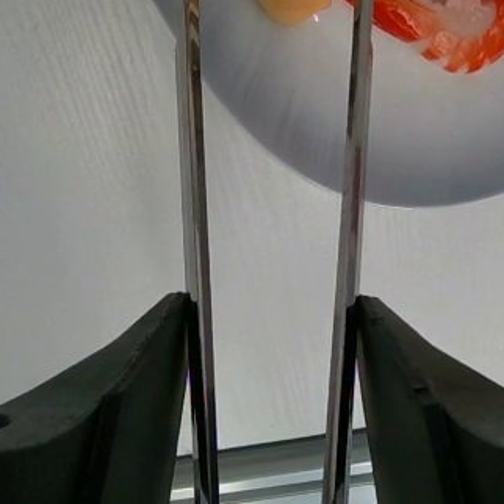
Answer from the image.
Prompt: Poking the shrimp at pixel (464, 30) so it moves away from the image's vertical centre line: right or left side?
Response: Left

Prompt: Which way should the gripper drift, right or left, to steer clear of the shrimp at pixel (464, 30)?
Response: Left

